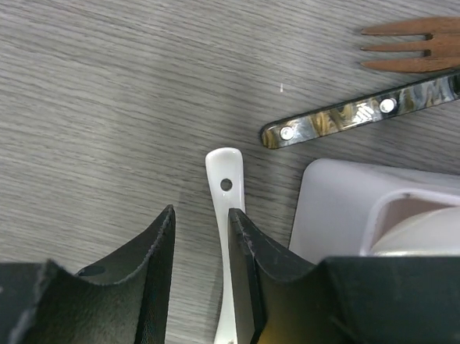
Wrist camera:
Operator: What's the lateral misalignment of the brown fork relative to the jaws, in millimetres? Reply in plain English.
Robot: 108 millimetres to the right, roughly.
